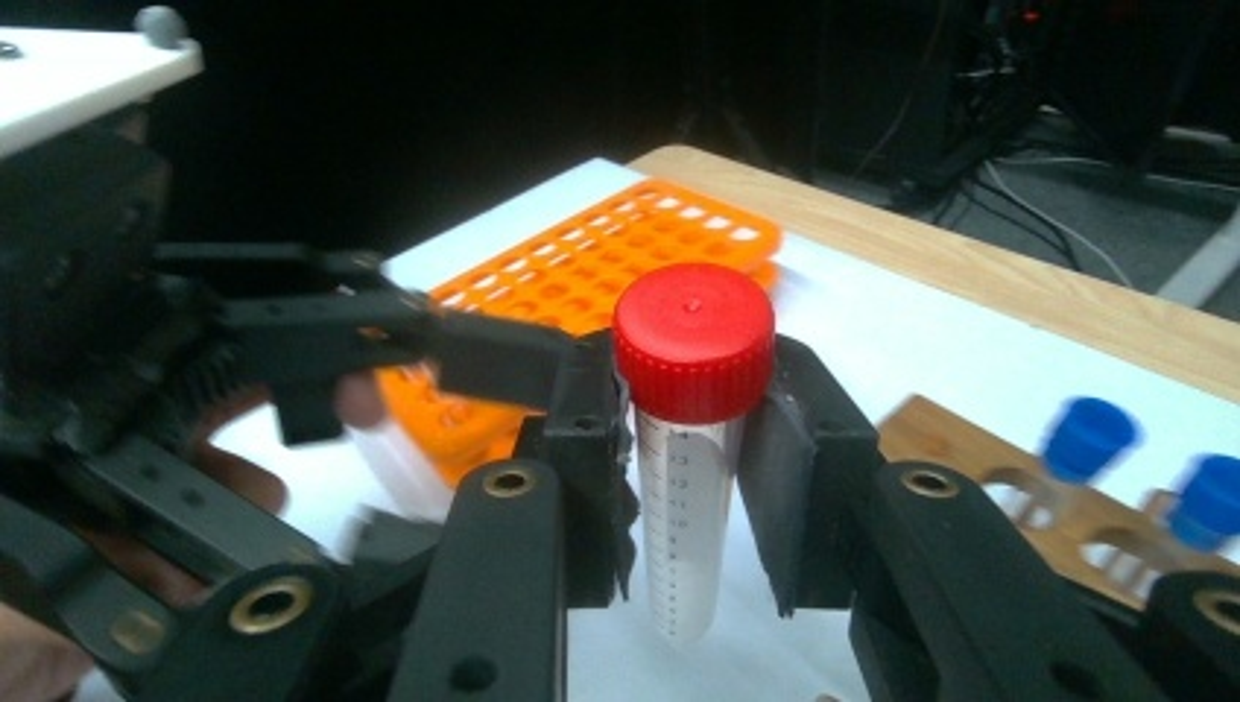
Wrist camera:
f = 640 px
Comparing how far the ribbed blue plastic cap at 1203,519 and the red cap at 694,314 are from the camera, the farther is the ribbed blue plastic cap.
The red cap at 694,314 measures 0.019 metres across.
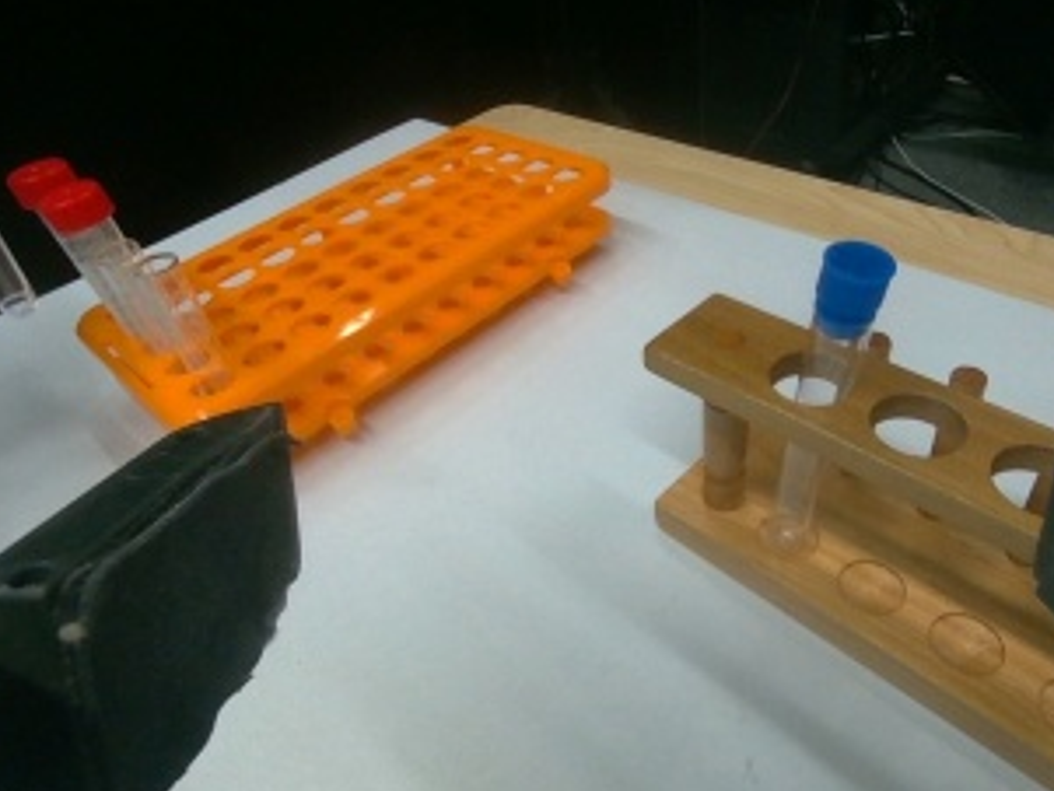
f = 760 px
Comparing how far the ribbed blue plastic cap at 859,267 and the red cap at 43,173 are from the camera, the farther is the red cap.
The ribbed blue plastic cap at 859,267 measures 0.014 metres across.
